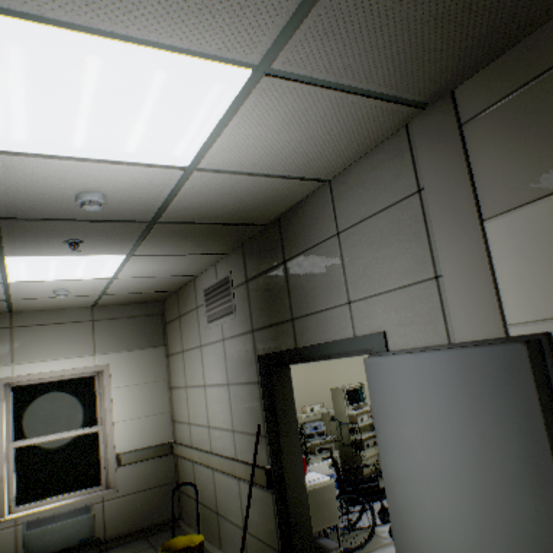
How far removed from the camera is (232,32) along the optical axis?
5.51 ft

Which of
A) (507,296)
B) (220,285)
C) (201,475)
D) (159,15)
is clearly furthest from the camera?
(201,475)

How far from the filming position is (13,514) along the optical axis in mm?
6263

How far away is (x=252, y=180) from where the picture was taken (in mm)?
3060

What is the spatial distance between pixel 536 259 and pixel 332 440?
642cm

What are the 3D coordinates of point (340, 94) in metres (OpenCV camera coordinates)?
(0.31, -0.86, 2.15)

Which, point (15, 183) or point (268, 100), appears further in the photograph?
point (15, 183)

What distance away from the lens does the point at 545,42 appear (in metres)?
1.80

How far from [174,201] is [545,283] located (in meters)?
2.39

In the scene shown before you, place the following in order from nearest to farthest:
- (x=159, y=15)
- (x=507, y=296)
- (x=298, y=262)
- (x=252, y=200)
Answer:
1. (x=159, y=15)
2. (x=507, y=296)
3. (x=252, y=200)
4. (x=298, y=262)

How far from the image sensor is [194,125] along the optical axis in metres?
2.29

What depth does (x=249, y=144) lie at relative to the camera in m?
2.55

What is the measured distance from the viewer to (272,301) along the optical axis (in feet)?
13.5

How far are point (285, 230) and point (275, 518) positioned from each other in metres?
2.58

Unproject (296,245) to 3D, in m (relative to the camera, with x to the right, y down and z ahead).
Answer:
(0.17, -0.26, 3.72)

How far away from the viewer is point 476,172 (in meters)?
2.13

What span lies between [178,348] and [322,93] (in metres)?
5.32

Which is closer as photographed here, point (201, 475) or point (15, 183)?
point (15, 183)

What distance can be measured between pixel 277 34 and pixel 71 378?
6481mm

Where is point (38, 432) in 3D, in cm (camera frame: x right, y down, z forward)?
(-318, 210, 669)

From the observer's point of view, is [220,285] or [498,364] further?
[220,285]

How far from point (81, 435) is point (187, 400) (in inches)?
64.0

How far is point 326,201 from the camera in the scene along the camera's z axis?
10.8 feet
